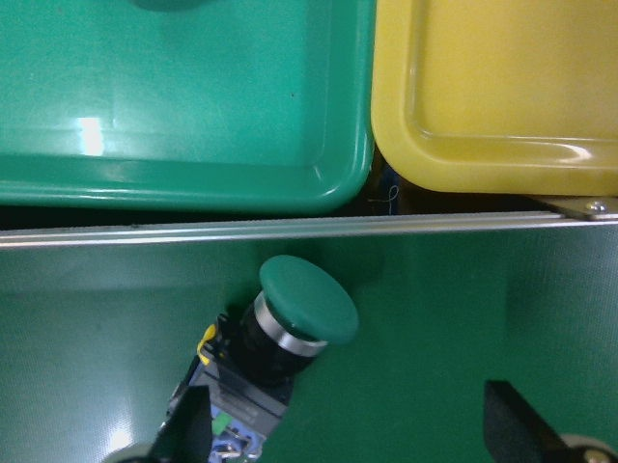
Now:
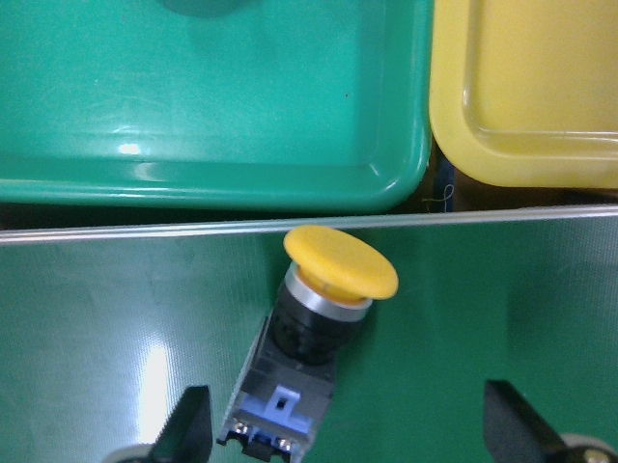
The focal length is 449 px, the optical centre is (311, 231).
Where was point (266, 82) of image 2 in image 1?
[212, 80]
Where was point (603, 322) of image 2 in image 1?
[528, 326]
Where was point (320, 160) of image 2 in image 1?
[266, 160]
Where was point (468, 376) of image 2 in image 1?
[402, 377]
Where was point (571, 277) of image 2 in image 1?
[498, 284]
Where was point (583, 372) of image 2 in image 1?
[509, 372]
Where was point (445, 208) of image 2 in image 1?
[390, 209]
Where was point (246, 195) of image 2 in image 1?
[190, 196]
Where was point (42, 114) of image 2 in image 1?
out of view
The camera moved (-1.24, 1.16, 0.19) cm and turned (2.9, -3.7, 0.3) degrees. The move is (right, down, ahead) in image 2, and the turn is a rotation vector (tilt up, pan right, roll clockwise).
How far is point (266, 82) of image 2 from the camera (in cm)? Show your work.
Same point in image 1: (212, 80)
Lens distortion: small
Without the rotation = (212, 80) rotated by (-2.9, 3.7, -0.3) degrees = (243, 107)
Disparity in y = 107 - 82 = 25 px
Pixels from centre = 107 - 231 = -124 px
Depth = (focal length * move down - pixels from centre * move ahead) / disparity = (449 * 1.16 - (-124) * 0.19) / 25 = (520.84 - (-23.56)) / 25 = 544.4 / 25 = 21.8 cm
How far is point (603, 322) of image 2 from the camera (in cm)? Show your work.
Same point in image 1: (528, 326)
Lens distortion: small
Without the rotation = (528, 326) rotated by (-2.9, 3.7, -0.3) degrees = (569, 353)
Disparity in x = 569 - 603 = -34 px
Pixels from centre = 569 - 311 = 258 px
Depth = (focal length * move right - pixels from centre * move ahead) / disparity = (449 * (-1.24) - 258 * 0.19) / (-34) = (-556.76 - 49.02) / (-34) = -605.78 / (-34) = 17.8 cm
